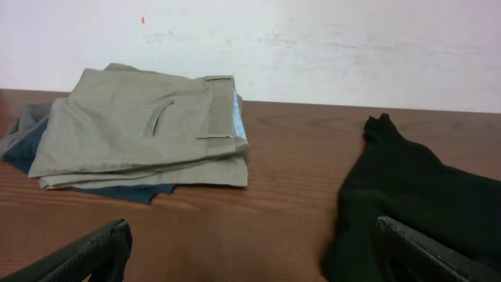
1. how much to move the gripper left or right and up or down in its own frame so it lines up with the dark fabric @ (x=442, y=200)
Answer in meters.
right: 0.271 meters, then down: 0.160 meters
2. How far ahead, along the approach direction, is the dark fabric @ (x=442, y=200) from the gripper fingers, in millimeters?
roughly 215 millimeters
